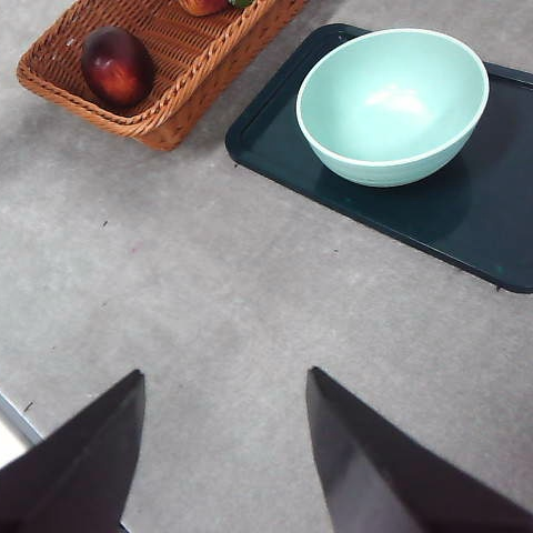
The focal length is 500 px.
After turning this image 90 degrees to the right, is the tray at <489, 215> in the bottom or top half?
bottom

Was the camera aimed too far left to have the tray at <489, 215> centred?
yes

